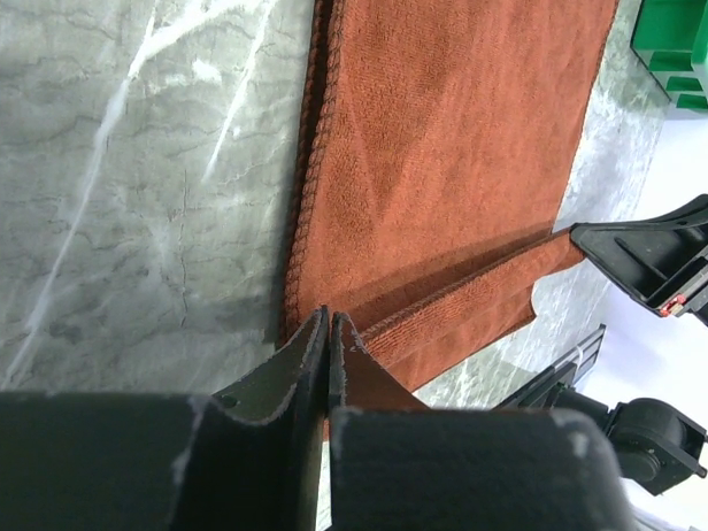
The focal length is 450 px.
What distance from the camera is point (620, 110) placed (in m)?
0.457

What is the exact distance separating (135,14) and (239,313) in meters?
0.093

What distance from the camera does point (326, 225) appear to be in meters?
0.168

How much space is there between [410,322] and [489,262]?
0.112m

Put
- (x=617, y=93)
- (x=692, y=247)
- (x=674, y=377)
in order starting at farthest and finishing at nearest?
(x=674, y=377) > (x=617, y=93) > (x=692, y=247)

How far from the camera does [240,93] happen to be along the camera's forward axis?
13.3 cm

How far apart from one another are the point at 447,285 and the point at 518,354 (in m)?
0.214

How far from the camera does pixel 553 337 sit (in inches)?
20.29

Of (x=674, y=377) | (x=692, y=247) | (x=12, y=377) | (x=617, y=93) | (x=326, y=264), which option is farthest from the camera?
(x=674, y=377)

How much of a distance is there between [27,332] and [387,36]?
0.147m

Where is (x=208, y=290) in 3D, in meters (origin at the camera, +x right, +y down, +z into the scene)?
(-0.047, 0.008, 0.145)

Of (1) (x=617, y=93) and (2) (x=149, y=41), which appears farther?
(1) (x=617, y=93)

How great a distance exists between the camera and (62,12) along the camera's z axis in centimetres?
9.6

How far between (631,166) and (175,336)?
2.030 feet

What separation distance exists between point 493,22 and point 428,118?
6.5 cm

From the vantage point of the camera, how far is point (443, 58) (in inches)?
7.51

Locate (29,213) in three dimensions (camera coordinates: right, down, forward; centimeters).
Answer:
(-7.5, -1.2, 10.2)

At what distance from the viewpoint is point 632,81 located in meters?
0.462

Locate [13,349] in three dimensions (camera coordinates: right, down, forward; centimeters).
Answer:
(-8.3, 2.1, 10.7)

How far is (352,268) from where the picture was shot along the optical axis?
187mm

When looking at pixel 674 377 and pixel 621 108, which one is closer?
pixel 621 108

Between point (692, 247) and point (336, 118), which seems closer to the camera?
point (336, 118)

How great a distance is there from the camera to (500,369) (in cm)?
40.1
